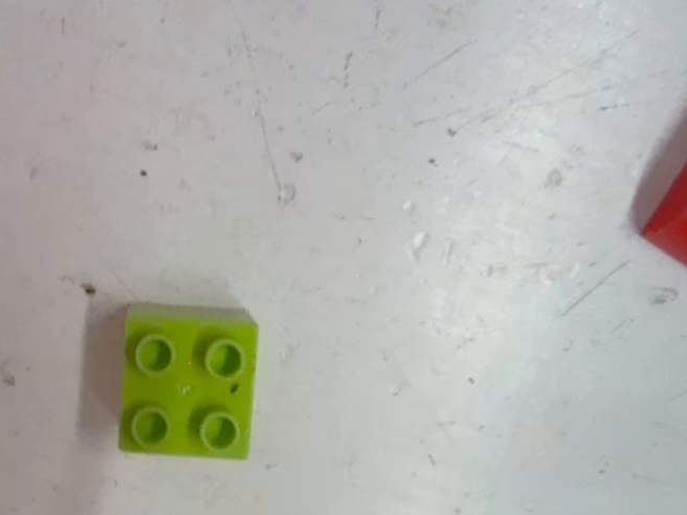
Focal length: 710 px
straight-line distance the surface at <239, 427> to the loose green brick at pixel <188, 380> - 0.016 metres.
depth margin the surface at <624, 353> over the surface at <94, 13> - 0.040 metres.
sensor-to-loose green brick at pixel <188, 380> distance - 0.160 metres.
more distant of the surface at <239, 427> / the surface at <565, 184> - The surface at <565, 184>.
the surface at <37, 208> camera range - 0.167 metres.
